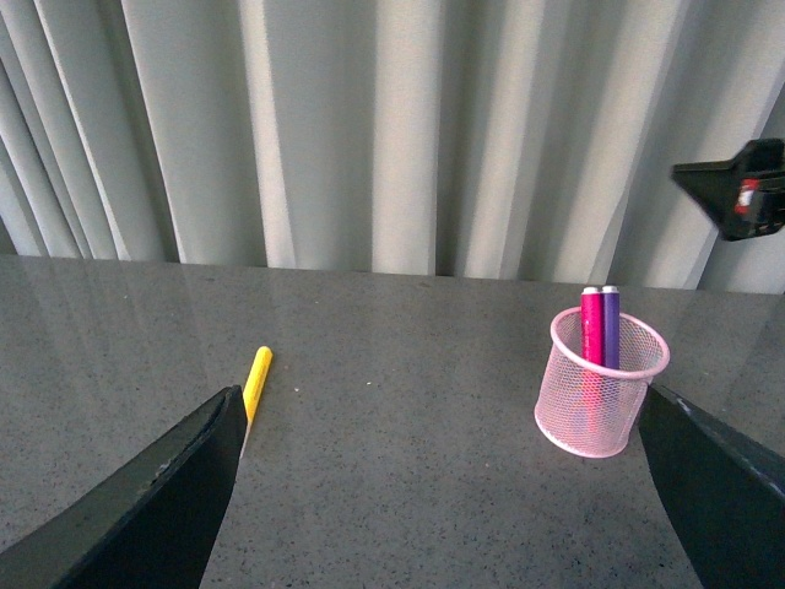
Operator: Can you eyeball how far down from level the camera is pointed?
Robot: 30 deg
